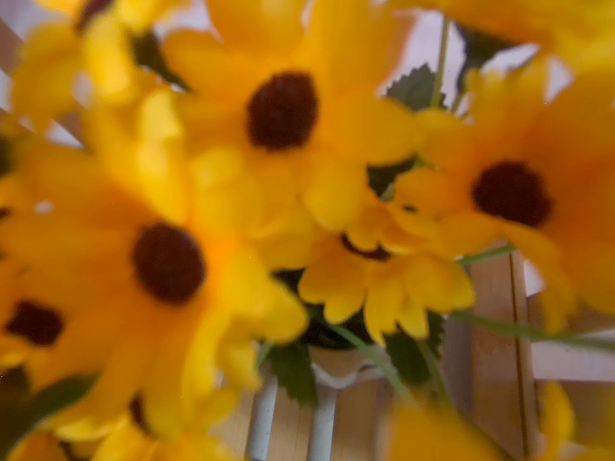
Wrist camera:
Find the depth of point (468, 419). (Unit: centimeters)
~16.3 centimeters
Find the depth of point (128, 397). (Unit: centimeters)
~6.4 centimeters
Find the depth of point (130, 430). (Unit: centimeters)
~7.1 centimeters
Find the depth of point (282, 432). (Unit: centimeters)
~16.5 centimeters
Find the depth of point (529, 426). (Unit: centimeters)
~16.0 centimeters
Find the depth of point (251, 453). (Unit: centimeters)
~16.3 centimeters
